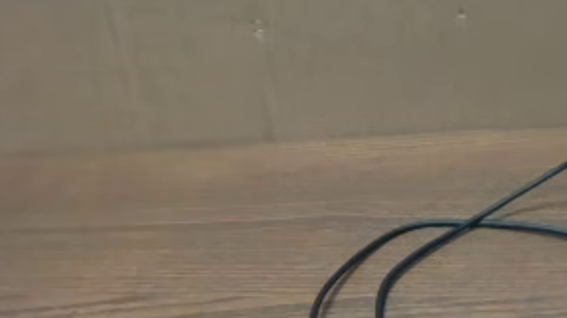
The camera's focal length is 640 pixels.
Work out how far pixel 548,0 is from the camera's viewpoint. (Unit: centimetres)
55.0
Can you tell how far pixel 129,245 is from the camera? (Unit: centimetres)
52.0
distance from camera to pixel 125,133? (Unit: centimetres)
70.7
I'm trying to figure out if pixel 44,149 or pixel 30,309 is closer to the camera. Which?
pixel 30,309
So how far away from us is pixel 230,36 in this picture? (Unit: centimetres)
63.4
